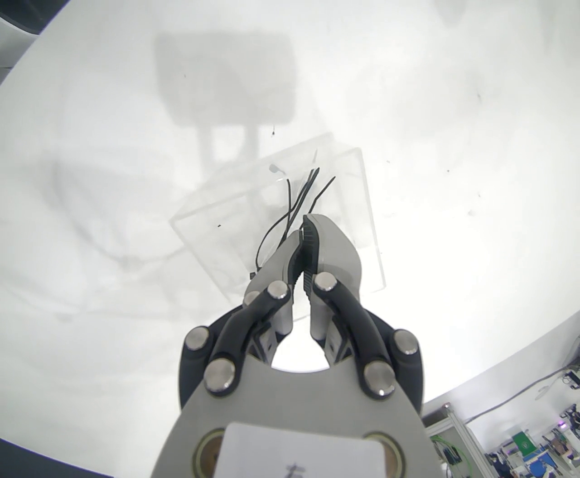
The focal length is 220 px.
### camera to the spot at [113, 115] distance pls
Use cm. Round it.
I'd say 10 cm.

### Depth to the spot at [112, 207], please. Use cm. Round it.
About 13 cm from the camera.

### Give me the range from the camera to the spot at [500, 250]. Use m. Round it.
About 0.21 m from the camera.

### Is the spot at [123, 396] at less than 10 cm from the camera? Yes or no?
no

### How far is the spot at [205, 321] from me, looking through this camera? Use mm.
Its depth is about 183 mm.

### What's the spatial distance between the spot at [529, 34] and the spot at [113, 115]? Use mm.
Just about 255 mm.

